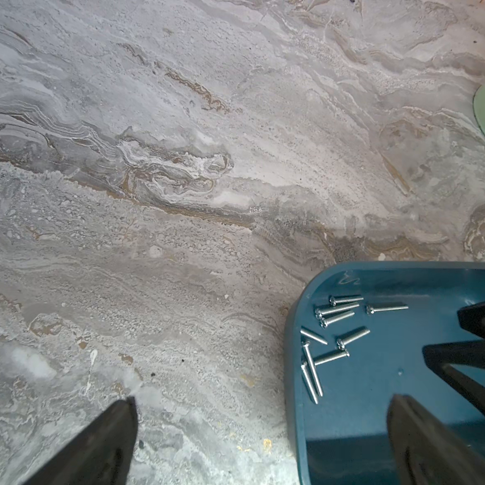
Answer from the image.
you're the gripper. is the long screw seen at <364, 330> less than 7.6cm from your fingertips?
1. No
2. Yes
1. No
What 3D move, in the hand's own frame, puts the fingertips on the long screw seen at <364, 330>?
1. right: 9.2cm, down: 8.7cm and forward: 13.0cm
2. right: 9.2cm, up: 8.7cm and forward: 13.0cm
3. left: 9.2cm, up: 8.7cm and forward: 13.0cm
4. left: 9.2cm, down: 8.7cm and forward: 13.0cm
1. right: 9.2cm, down: 8.7cm and forward: 13.0cm
